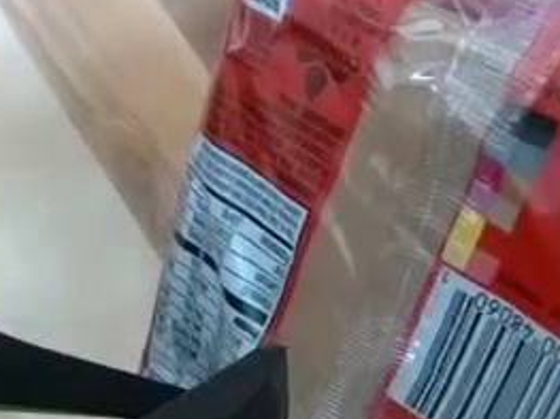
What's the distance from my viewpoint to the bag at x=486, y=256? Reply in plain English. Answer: About 0.109 meters.
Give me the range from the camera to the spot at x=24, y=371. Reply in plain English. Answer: 0.137 meters.
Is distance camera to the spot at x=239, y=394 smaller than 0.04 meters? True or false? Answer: False.
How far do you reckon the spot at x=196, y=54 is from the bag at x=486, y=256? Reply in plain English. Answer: I'd say 0.083 meters.
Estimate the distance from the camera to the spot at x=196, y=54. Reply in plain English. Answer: About 0.159 meters from the camera.
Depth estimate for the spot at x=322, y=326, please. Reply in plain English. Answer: The spot at x=322, y=326 sits about 0.131 meters away.
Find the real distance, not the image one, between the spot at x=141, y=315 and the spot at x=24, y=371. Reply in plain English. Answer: Around 0.044 meters, point to point.
